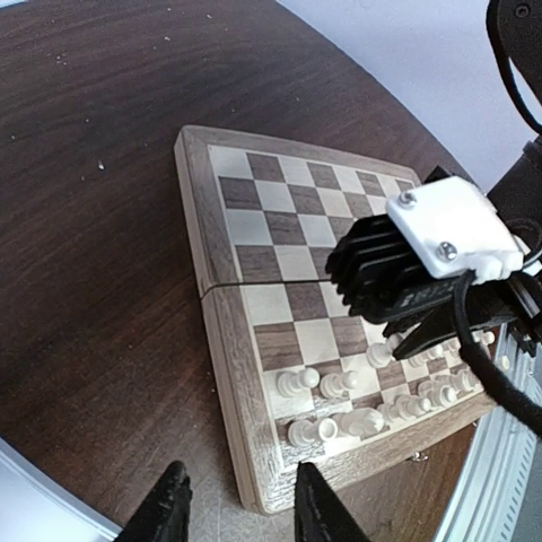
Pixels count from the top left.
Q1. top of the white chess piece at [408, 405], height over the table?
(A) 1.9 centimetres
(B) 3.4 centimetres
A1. B

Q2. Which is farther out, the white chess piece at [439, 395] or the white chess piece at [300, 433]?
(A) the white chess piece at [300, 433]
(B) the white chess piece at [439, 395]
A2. B

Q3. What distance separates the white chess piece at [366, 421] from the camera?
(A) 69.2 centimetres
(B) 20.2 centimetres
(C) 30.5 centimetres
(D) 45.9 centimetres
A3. B

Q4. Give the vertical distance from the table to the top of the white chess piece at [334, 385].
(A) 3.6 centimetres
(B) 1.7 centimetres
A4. A

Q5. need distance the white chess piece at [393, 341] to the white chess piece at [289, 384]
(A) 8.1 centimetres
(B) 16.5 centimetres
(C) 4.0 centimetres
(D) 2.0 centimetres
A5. A

